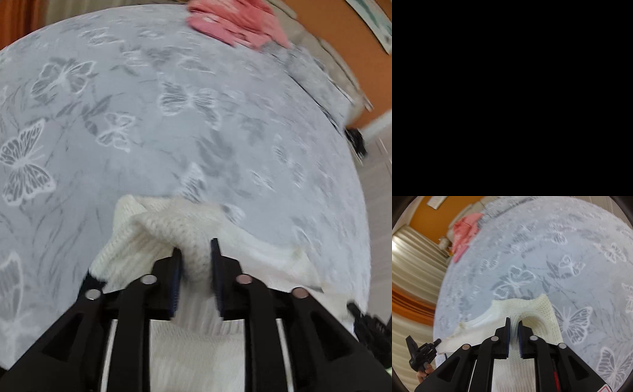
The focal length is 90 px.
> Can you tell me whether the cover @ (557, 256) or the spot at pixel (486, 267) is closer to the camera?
The cover @ (557, 256)
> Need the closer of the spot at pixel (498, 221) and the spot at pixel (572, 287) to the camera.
The spot at pixel (572, 287)
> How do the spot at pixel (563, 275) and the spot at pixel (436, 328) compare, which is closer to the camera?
The spot at pixel (563, 275)
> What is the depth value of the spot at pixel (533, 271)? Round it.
0.26 m
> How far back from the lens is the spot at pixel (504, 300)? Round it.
0.26 m
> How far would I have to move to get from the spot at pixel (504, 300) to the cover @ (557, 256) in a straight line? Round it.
0.20 m
